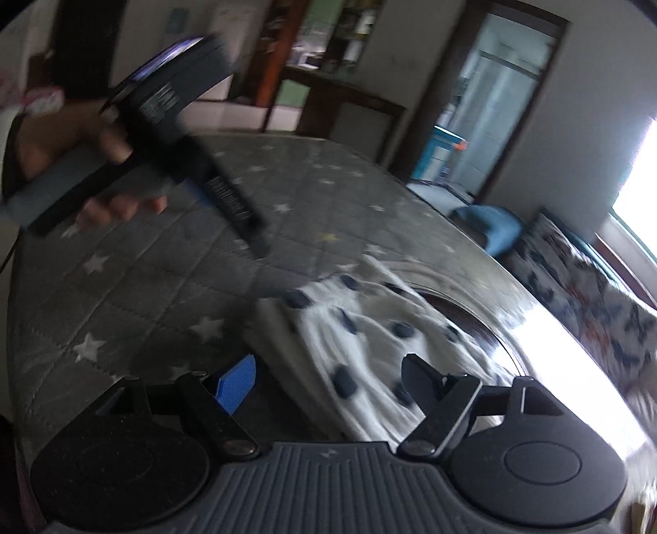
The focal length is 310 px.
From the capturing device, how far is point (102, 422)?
53 mm

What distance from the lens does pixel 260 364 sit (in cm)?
22.9

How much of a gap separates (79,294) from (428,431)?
0.294 m

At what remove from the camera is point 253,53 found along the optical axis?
3.297 m

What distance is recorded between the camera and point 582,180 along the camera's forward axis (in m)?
1.316

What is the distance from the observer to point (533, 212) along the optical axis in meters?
1.610

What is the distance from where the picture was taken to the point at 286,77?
6.950 feet

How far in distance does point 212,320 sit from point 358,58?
9.943 feet

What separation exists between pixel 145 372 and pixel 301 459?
19.5 centimetres

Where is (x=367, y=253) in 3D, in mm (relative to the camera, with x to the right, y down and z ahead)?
(49, -45, 414)

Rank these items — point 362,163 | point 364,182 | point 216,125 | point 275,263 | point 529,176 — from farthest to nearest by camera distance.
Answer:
1. point 216,125
2. point 529,176
3. point 362,163
4. point 364,182
5. point 275,263

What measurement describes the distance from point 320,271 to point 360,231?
136mm

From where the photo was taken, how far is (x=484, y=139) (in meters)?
3.423

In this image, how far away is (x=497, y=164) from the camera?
5.702ft

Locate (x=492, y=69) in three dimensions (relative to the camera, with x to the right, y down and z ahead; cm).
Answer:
(219.4, -295.3, 293.2)

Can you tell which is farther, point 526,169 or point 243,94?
point 243,94

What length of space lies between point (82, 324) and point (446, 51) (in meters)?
2.651

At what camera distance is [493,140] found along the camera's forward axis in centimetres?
333.7

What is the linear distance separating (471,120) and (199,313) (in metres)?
4.477

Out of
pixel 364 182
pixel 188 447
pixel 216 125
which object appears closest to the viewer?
pixel 188 447

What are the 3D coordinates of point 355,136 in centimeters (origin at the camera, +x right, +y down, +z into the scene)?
(21.2, -135.0, 251.1)

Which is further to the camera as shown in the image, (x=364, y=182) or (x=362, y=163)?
(x=362, y=163)

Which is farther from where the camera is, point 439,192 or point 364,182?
point 439,192
